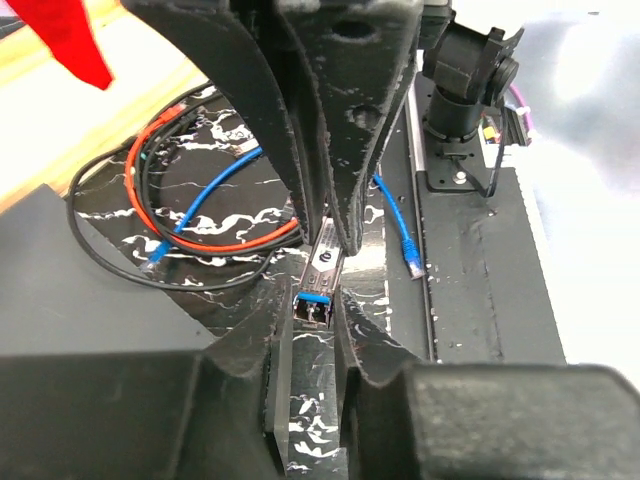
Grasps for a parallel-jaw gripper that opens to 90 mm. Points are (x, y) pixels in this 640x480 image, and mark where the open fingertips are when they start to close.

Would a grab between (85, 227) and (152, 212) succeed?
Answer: No

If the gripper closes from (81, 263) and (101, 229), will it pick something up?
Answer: Yes

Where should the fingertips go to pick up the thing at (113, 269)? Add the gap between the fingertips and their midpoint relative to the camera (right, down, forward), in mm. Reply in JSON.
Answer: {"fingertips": [[72, 247], [100, 229]], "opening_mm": 30, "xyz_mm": [-229, -5, 377]}

